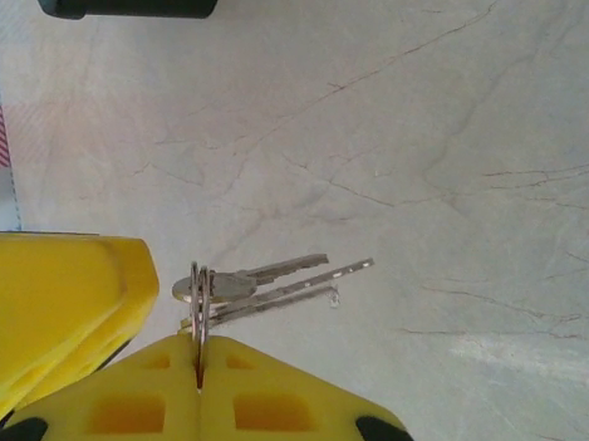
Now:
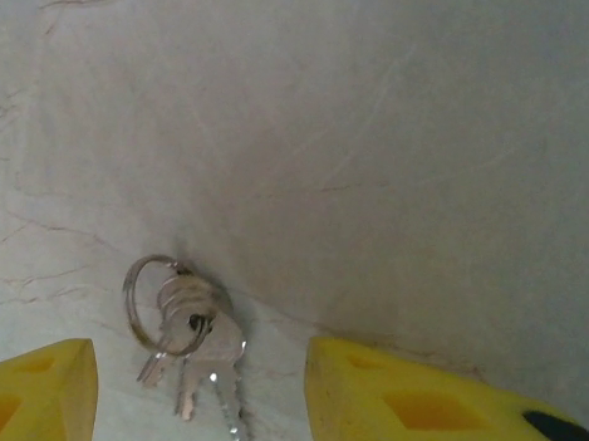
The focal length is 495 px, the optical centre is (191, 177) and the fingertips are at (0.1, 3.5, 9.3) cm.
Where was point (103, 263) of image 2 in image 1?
out of view
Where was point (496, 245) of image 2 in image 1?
out of view
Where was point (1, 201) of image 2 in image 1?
[561, 243]
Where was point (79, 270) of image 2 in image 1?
out of view
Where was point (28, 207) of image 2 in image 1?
out of view
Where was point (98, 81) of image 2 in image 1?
out of view
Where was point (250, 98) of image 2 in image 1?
out of view
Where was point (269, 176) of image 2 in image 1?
out of view
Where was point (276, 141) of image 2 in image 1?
out of view
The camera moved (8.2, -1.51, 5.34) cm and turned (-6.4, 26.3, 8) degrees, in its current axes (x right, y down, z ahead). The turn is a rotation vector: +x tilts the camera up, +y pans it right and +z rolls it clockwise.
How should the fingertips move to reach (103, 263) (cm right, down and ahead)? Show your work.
In image 1: out of view, so can't triangulate
Depth by eye ~ 11.4 cm
Right of the camera = (x - centre x) * depth / focal length = (103 - 191) * 11.4 / 495 = -2.0 cm
Down from the camera = (y - centre y) * depth / focal length = (263 - 177) * 11.4 / 495 = 2.0 cm
Offset = (right, down, depth) - fingertips = (-2.0, 2.0, 11.4) - (0.1, 3.5, 9.3) = (-2.1, -1.5, 2.1) cm
Between the fingers? no
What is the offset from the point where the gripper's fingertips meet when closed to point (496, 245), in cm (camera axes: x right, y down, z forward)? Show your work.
In image 1: out of view, so can't triangulate
Depth by eye ~ 7.4 cm
Right of the camera = (x - centre x) * depth / focal length = (496 - 191) * 7.4 / 495 = 4.6 cm
Down from the camera = (y - centre y) * depth / focal length = (245 - 177) * 7.4 / 495 = 1.0 cm
Offset = (right, down, depth) - fingertips = (4.6, 1.0, 7.4) - (0.1, 3.5, 9.3) = (4.5, -2.5, -1.9) cm
Between the fingers? no
